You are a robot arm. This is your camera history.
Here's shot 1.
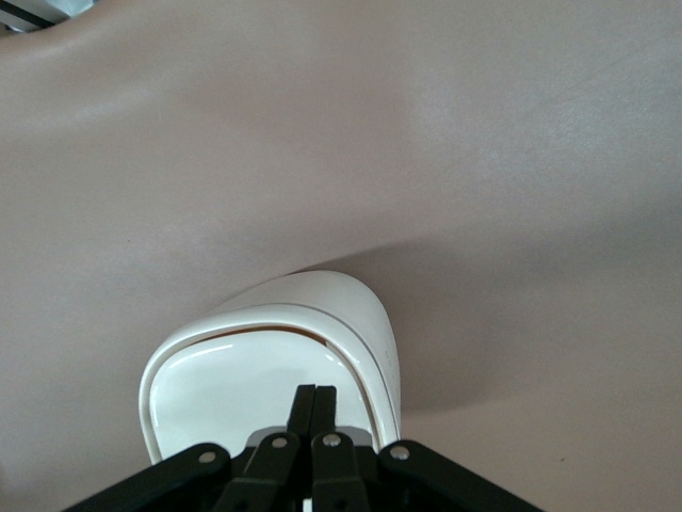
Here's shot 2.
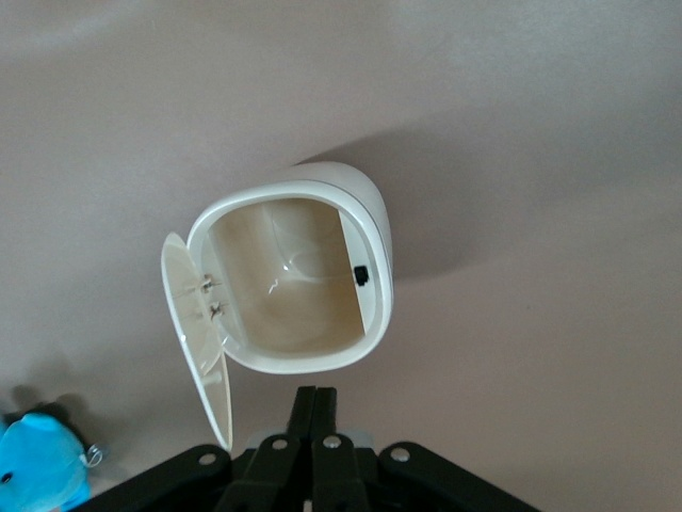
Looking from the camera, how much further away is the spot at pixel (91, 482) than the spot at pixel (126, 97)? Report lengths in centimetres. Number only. 19.3
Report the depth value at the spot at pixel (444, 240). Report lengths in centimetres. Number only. 37.8
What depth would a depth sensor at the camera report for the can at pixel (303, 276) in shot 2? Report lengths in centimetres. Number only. 38.9
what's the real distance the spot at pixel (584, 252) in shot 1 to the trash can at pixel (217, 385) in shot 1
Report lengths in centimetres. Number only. 26.1
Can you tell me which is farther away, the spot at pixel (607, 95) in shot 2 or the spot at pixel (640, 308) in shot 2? spot at pixel (640, 308) in shot 2
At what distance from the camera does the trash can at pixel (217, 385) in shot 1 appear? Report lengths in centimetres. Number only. 19.9
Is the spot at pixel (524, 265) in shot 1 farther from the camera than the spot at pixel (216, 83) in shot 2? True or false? false
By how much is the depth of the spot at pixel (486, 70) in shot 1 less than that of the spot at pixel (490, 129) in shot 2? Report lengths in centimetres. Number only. 5.3
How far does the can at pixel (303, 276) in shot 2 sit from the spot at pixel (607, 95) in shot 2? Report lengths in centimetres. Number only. 29.3
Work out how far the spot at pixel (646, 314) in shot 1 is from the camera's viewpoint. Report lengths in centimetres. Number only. 29.3
